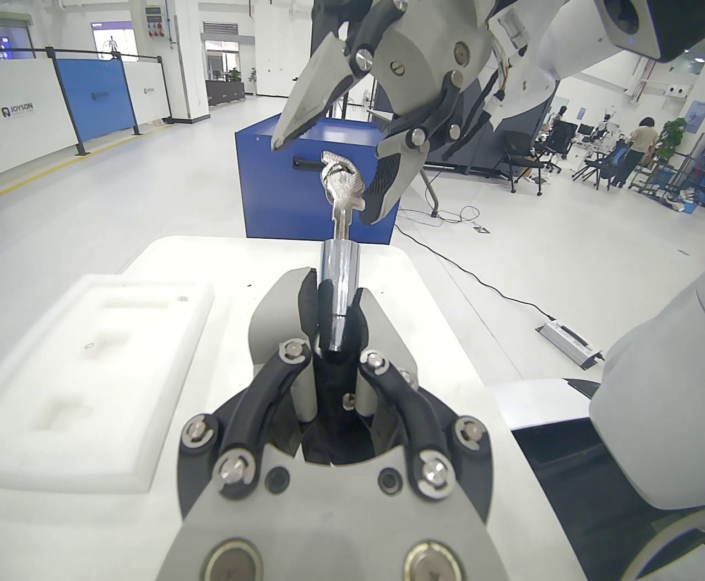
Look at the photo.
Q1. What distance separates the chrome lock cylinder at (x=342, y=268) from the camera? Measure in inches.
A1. 4.7 in

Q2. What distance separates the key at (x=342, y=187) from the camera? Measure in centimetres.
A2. 13.6 cm

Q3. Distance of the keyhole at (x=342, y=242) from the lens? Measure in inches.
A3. 4.9 in

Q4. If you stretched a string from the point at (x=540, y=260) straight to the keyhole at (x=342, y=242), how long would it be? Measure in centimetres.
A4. 259.8 cm

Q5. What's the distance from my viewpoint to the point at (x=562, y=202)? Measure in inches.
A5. 139.6 in

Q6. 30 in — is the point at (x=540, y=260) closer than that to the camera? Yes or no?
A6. no

